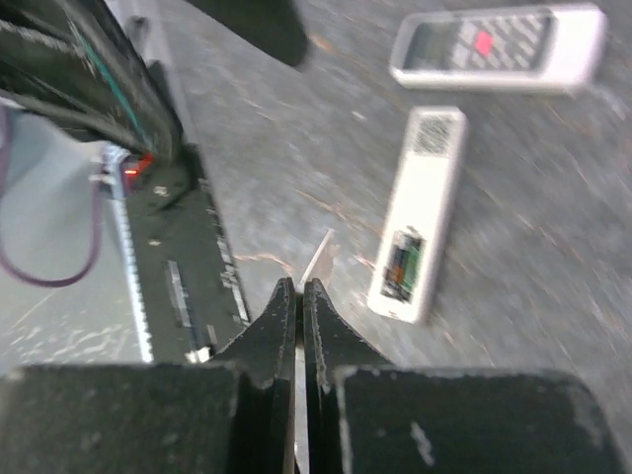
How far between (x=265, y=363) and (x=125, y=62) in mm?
103

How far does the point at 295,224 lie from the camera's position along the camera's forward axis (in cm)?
36.3

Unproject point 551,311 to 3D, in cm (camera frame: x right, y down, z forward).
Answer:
(14.1, 4.5, 25.7)

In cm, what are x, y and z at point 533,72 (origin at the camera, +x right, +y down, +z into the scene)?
(14.1, -10.7, 27.9)

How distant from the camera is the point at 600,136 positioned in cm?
26.6

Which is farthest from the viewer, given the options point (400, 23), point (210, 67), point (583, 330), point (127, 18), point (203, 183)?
point (127, 18)

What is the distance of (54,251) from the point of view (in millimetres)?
534

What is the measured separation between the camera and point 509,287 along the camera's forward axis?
27.2 centimetres

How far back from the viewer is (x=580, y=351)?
0.246m

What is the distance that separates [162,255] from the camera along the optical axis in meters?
0.429

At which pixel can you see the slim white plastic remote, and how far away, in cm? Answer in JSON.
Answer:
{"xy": [418, 212], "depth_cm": 29.0}

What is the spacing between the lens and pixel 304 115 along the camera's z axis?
38.6cm

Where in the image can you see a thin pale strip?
(316, 259)

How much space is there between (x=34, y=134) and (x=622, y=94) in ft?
2.374

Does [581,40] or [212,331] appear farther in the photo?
[212,331]

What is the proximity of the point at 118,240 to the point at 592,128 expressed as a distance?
1.478ft

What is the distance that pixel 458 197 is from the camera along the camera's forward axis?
0.300 m

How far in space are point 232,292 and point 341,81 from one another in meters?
0.209

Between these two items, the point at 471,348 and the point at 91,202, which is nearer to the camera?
the point at 471,348
